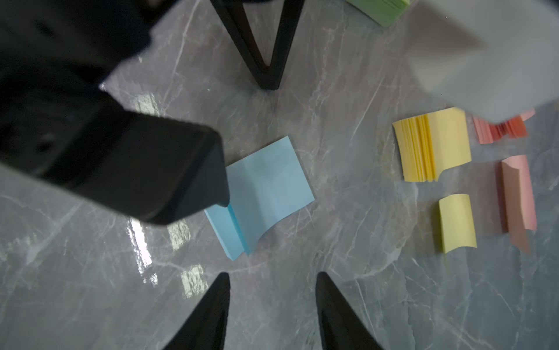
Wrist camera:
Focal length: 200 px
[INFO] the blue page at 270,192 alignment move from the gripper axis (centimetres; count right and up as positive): (-0.3, 0.8)
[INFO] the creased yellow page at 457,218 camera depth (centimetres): 19.7
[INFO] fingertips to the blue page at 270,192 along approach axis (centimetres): 6.3
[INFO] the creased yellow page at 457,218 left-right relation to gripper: right
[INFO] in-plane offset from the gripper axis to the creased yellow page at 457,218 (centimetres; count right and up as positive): (18.4, -4.0)
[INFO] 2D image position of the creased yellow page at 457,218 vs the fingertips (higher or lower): higher
